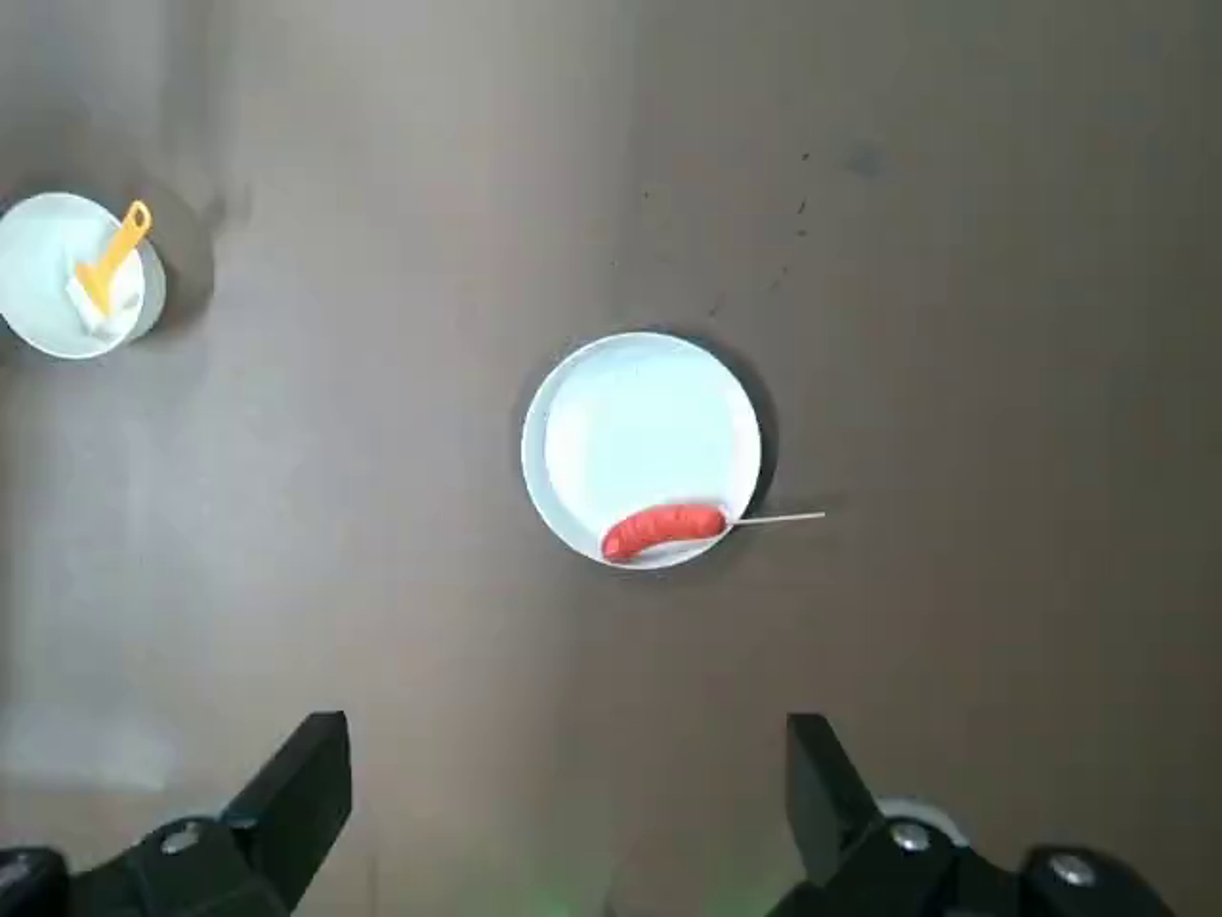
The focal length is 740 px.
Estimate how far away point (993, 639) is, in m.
0.600
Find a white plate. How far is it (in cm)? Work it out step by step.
Location: (642, 421)
Endpoints: (525, 477), (749, 401)
Apparent size = sqrt((749 - 525)^2 + (477 - 401)^2) = 237 px
Actual size ≈ 18.4 cm
Depth = focal length * actual size / apparent size = 740 * 18.4 / 237 = 57.5 cm
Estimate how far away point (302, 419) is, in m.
0.597
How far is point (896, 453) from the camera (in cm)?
58.0
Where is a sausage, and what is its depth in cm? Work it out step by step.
Location: (652, 526)
Endpoints: (602, 544), (720, 512)
Apparent size = sqrt((720 - 602)^2 + (544 - 512)^2) = 122 px
Actual size ≈ 9.4 cm
Depth = focal length * actual size / apparent size = 740 * 9.4 / 122 = 57.0 cm
